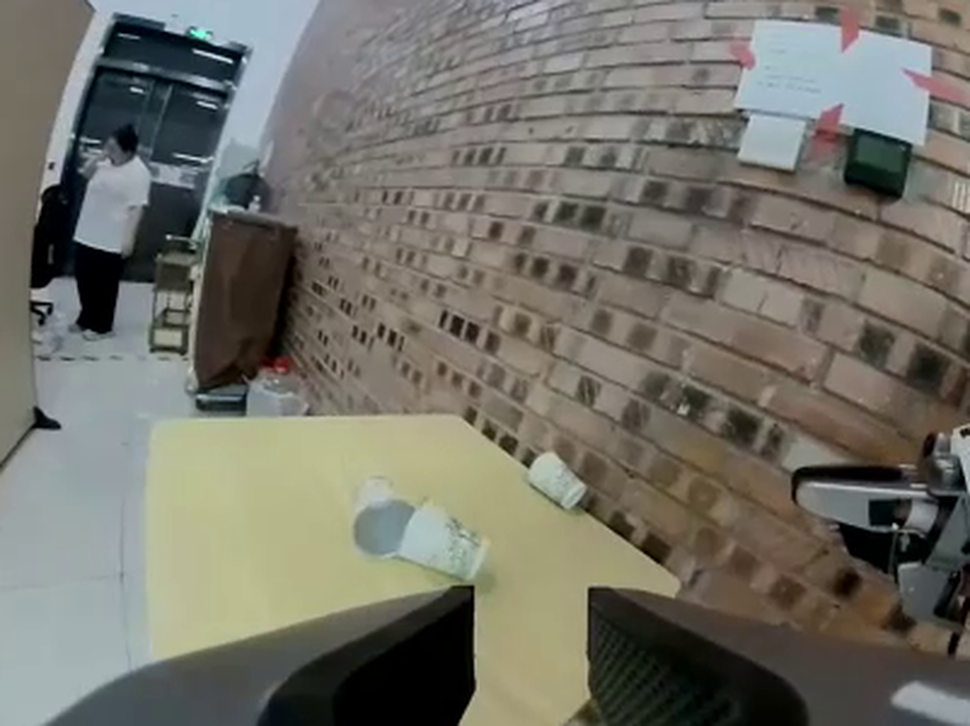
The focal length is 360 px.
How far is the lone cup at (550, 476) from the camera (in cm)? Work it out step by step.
True size: about 11.4 cm
Edge pixels: (533, 460), (580, 506)
Apparent size = sqrt((580 - 533)^2 + (506 - 460)^2) = 66 px
Depth = focal length * true size / apparent size = 360 * 11.4 / 66 = 62.2 cm
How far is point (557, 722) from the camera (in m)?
0.267
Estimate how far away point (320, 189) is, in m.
1.553
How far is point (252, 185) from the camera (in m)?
2.098
